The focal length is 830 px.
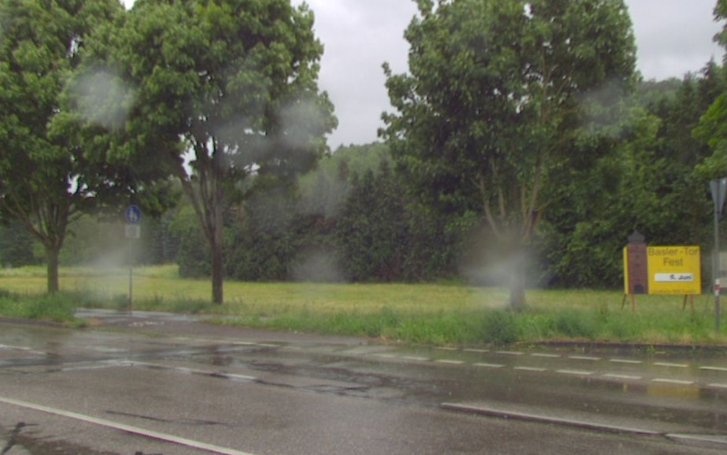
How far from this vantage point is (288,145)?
24.1 metres

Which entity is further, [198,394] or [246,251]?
[246,251]

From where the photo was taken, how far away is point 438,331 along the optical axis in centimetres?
1708

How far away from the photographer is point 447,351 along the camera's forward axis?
16.4 meters

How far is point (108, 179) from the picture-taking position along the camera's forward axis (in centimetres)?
3505

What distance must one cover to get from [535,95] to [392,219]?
39.3 m

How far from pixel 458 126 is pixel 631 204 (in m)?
26.0

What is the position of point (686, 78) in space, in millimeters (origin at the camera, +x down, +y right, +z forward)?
(-8278, 18400, 49104)

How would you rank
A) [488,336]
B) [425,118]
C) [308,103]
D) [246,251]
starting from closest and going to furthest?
[488,336] → [425,118] → [308,103] → [246,251]

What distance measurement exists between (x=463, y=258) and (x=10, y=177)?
29827 mm

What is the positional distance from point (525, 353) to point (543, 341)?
0.42 metres

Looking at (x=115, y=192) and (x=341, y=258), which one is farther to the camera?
(x=341, y=258)

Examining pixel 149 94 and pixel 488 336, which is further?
pixel 149 94

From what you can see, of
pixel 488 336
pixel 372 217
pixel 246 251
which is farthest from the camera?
pixel 246 251

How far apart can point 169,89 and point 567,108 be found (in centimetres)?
1060

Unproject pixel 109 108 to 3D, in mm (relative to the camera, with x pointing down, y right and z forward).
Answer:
(-3265, -7223, 23398)

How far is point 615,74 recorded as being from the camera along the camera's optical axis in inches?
845

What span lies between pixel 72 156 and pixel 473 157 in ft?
48.4

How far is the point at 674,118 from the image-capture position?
47.5 meters

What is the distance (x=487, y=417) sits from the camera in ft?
72.5

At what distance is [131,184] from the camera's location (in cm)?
2984

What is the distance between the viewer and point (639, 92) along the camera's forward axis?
21.0 m

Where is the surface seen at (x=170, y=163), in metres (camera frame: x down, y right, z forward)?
(-2.04, -6.35, 27.07)
